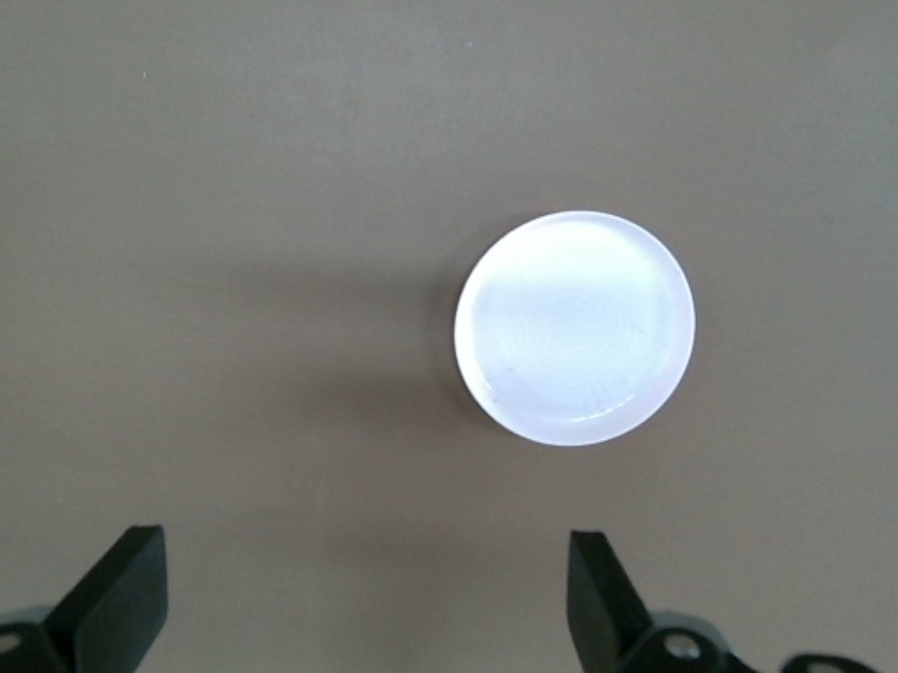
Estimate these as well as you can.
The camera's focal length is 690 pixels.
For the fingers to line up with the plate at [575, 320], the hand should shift 13.7 cm to the right.
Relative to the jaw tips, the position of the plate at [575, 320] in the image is higher.
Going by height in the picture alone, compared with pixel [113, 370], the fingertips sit lower.
